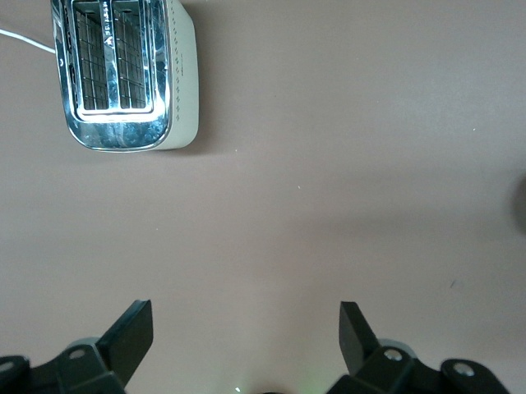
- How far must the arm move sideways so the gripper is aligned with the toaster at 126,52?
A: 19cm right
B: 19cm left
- B
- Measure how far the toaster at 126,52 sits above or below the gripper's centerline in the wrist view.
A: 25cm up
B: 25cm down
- A
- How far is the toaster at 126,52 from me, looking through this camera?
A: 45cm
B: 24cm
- A
